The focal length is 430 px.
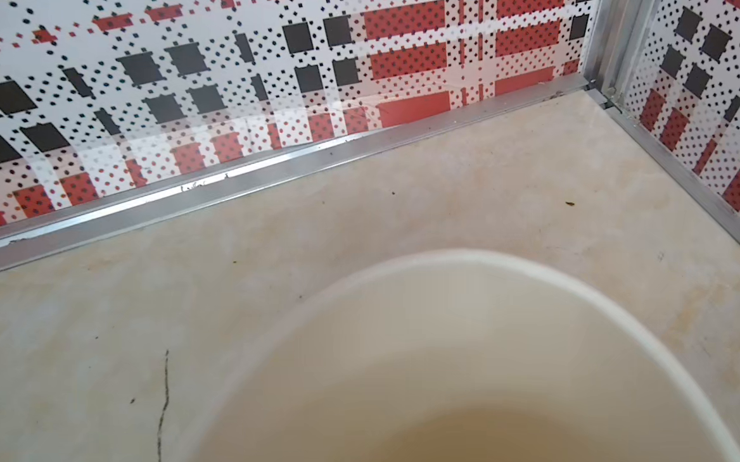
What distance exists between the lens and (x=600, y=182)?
1.009ft

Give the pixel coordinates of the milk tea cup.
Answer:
[462, 421]

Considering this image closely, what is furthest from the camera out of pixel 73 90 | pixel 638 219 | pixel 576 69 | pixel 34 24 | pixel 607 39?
pixel 576 69

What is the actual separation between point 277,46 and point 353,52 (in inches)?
2.40

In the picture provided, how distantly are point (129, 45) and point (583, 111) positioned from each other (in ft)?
1.191

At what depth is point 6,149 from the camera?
0.361m

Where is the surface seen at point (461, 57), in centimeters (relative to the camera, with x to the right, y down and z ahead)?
(8.7, -15.3, 38.2)

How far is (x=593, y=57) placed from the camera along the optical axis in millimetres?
393

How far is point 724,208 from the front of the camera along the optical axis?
0.999 ft

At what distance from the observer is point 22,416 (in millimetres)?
275

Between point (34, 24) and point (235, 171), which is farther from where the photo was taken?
point (235, 171)

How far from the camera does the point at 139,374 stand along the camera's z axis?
0.278 m

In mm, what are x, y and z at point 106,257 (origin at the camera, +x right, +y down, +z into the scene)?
(-178, 15, 339)

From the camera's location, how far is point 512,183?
1.056ft

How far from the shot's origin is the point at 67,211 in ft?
1.278

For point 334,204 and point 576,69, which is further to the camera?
point 576,69

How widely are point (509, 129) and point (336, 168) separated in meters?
0.154

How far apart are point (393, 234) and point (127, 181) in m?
0.233
